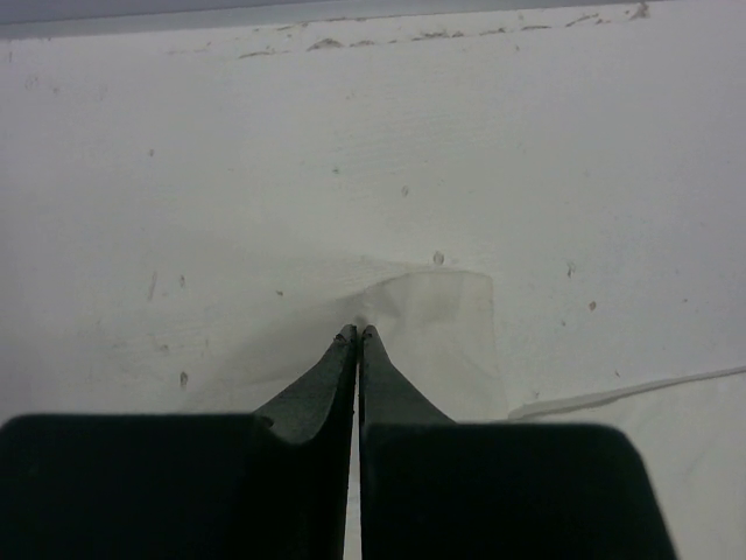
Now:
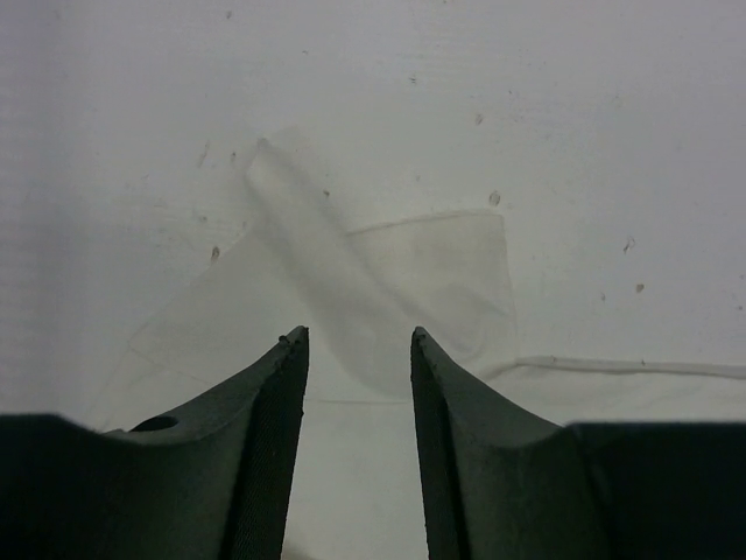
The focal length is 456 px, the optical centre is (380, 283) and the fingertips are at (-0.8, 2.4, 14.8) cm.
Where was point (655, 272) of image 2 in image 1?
[600, 287]
